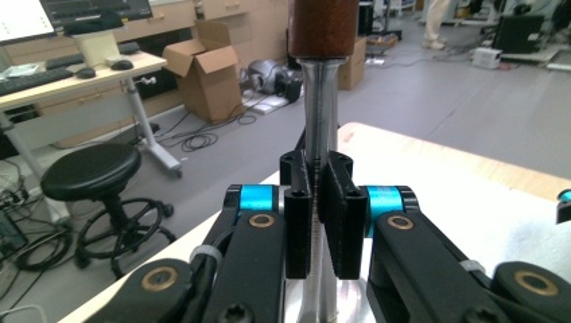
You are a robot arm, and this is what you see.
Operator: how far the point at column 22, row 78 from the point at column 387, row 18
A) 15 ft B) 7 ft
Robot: A)
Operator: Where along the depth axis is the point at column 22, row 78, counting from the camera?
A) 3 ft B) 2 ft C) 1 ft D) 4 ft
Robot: D)
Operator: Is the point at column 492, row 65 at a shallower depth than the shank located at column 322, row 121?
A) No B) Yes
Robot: A)
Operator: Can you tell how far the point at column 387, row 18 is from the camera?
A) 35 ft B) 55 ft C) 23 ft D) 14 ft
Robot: D)
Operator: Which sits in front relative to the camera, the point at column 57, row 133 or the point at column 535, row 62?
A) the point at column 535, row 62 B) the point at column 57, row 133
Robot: B)
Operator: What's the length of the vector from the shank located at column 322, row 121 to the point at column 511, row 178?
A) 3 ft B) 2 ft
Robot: B)
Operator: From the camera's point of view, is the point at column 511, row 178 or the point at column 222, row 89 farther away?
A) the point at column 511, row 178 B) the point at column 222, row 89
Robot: B)
